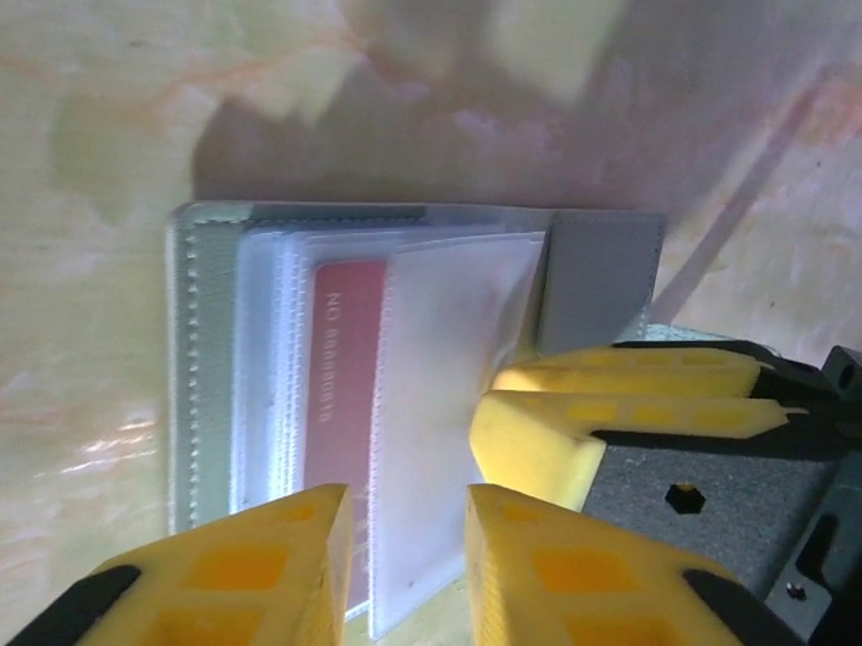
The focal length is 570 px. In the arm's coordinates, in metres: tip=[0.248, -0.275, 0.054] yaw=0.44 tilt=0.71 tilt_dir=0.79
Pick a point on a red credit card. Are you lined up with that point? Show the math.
Red credit card: pixel (347, 389)
Where the gripper would land if it went straight down: (324, 415)
Error right in the image ~ 0.006 m
Error up in the image ~ 0.005 m
Image right, in the arm's axes = (cos(yaw), sin(yaw)) = (cos(0.44), sin(0.44)) = (0.905, 0.426)
Image up, in the arm's axes = (-sin(yaw), cos(yaw)) = (-0.426, 0.905)
Move = error right * image right + error up * image up = 0.006 * (0.905, 0.426) + 0.005 * (-0.426, 0.905) = (0.003, 0.007) m
New position = tip + move = (0.248, -0.275) + (0.003, 0.007) = (0.251, -0.268) m
Distance to move = sqrt(0.003**2 + 0.007**2) = 0.008 m
Lined up (within 0.02 m)? 0.008 < 0.02, so yes
